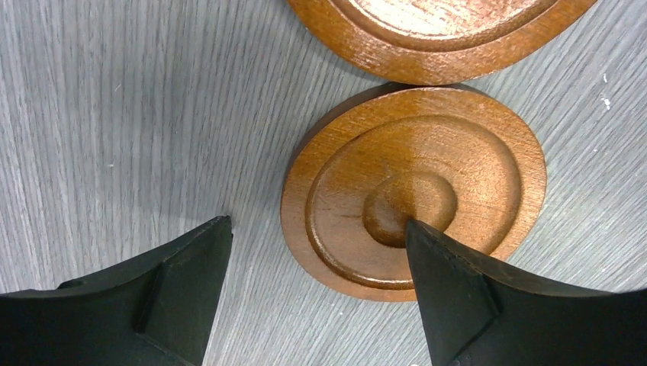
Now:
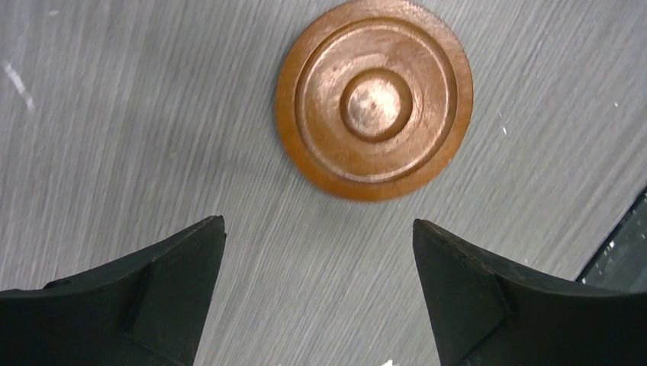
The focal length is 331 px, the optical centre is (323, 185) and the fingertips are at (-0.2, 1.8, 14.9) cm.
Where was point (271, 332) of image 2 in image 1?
[276, 342]
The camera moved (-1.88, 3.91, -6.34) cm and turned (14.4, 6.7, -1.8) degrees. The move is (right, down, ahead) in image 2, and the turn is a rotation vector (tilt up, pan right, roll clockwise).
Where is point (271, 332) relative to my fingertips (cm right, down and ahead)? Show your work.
In image 1: (276, 342)
Lens distortion: small
Without the rotation = (276, 342) rotated by (-14.4, -6.7, 1.8) degrees = (216, 465)
Parallax in y = 465 - 332 = 133 px
Pixels from centre = 465 - 185 = 280 px
Depth = (focal length * move down - pixels from centre * move ahead) / parallax = (331 * 3.91 - 280 * (-6.34)) / 133 = (1294.21 - (-1775.2)) / 133 = 3069.41 / 133 = 23.1 cm
Right of the camera = (x - centre x) * depth / focal length = (271 - 323) * 23.1 / 331 = -3.6 cm
Down from the camera = (y - centre y) * depth / focal length = (332 - 185) * 23.1 / 331 = 10.3 cm
Offset = (right, down, depth) - fingertips = (-3.6, 10.3, 23.1) - (-0.2, 1.8, 14.9) = (-3.4, 8.5, 8.2) cm
Would closing now pinch that exact spot? no
